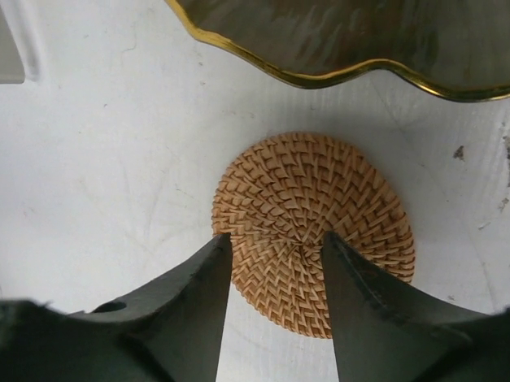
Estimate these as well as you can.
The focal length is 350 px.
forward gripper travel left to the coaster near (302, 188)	1.9 centimetres
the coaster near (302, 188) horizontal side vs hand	Right
